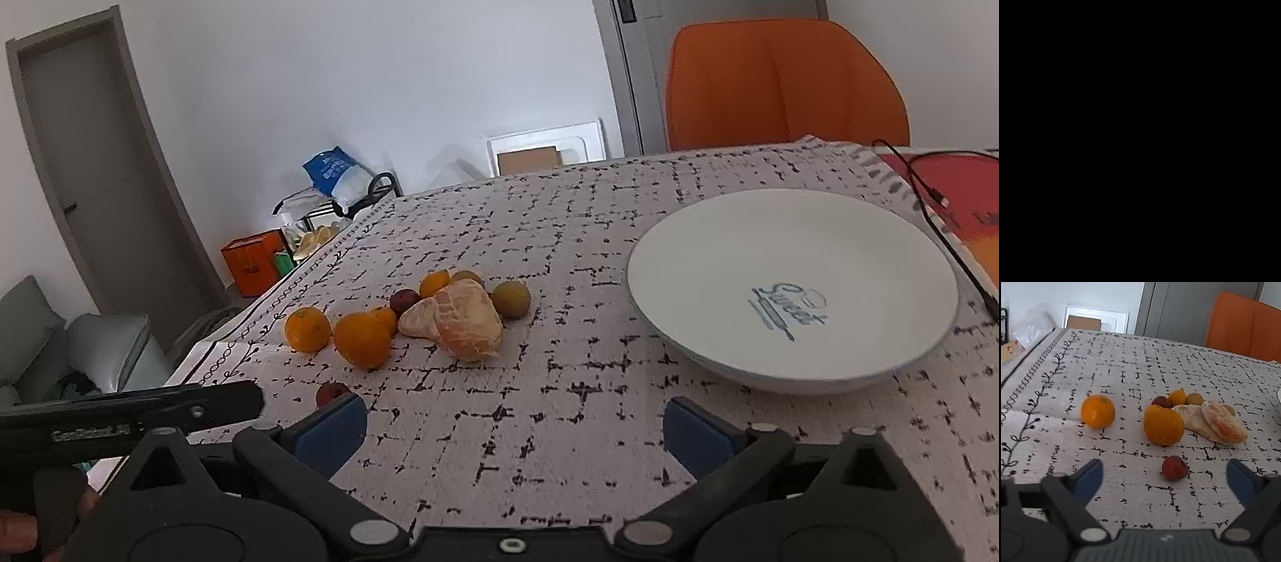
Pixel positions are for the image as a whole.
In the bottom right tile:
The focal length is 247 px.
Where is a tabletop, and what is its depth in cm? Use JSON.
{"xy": [1119, 369], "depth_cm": 39.8}
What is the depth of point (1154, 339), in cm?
58.5
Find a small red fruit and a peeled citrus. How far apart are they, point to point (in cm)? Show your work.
Small red fruit: at (1174, 468), depth ≈ 21.9 cm
Peeled citrus: at (1215, 422), depth ≈ 28.3 cm
Difference in the image plane ≈ 6.2 cm
Depth difference = 28.3 - 21.9 = 6.4 cm
Total distance = √(difference in the image plane² + depth difference²) = √(6.2² + 6.4²) = 8.9 cm
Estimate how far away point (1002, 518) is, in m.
0.057
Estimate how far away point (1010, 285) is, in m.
1.385
